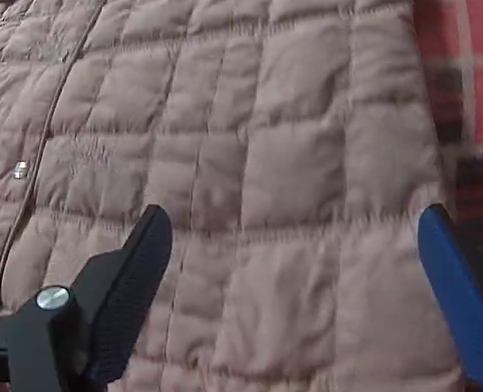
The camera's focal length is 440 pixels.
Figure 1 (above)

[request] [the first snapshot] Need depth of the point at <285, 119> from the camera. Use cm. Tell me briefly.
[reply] Close to 22.7 cm.
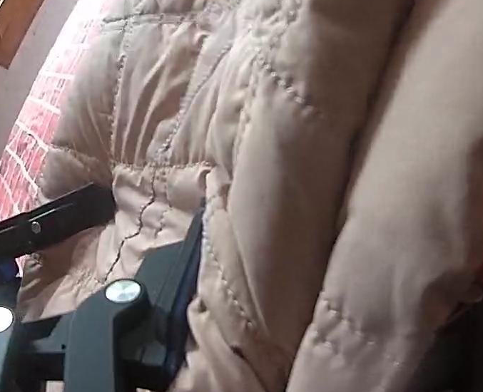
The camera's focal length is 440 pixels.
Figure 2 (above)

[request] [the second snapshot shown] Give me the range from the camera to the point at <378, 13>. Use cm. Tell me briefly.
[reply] About 6.9 cm from the camera.
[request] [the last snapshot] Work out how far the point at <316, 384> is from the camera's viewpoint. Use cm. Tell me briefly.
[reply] Roughly 7.2 cm.
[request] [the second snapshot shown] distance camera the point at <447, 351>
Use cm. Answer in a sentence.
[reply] It's roughly 7.5 cm from the lens.
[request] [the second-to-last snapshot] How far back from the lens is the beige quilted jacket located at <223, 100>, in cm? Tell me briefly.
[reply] About 25.1 cm.
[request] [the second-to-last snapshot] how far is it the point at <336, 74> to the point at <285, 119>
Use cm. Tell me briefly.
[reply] Approximately 3.7 cm.
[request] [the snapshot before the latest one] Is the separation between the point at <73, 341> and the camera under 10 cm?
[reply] Yep
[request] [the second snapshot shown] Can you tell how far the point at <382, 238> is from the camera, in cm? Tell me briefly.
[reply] Depth: 6.6 cm.
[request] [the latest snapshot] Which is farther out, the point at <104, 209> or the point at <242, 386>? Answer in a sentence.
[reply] The point at <104, 209> is farther.
